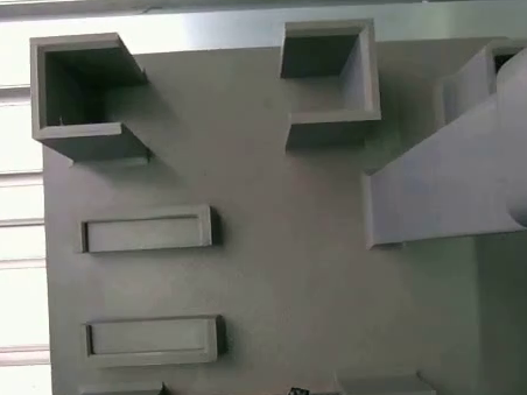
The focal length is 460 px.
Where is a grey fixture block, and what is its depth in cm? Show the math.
Position in the image: (76, 69)
Opposite edges: (87, 35), (91, 161)
Size in the image = sqrt((91 - 87)^2 + (161 - 35)^2) = 126 px
Actual size: about 5.1 cm
Depth = focal length * actual size / size in the image = 460 * 5.1 / 126 = 18.6 cm
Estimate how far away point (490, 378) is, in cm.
20.1
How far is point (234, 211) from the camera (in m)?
0.203
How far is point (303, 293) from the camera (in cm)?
20.2
